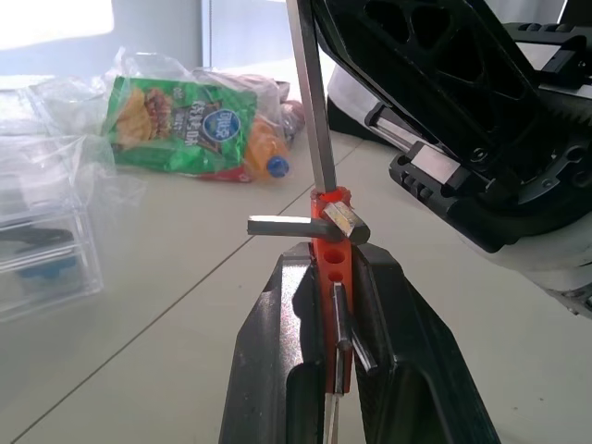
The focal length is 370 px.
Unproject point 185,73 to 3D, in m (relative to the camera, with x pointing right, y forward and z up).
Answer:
(-0.157, 0.518, 0.215)

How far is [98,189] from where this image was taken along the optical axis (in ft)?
0.87

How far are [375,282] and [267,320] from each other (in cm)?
2.3

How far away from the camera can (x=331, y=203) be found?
81mm

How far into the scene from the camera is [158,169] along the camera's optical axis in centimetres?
46.2

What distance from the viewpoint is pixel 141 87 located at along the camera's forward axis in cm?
49.3

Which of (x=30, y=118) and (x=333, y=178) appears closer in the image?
(x=333, y=178)

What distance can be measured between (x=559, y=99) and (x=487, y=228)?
0.04 metres

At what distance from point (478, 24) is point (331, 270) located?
5.8 centimetres

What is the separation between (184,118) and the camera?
1.590 feet

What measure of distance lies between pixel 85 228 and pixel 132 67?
13.43 inches

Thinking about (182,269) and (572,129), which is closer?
(572,129)

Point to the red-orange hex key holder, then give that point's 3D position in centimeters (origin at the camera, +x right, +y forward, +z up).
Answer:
(329, 248), at (0.8, 8.3, -0.6)

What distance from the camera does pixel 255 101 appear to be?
20.44 inches

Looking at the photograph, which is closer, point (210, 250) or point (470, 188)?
point (470, 188)

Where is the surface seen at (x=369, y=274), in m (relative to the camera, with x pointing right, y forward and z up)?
(0.015, 0.075, -0.010)

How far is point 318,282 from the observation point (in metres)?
0.08

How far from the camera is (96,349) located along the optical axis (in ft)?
0.82
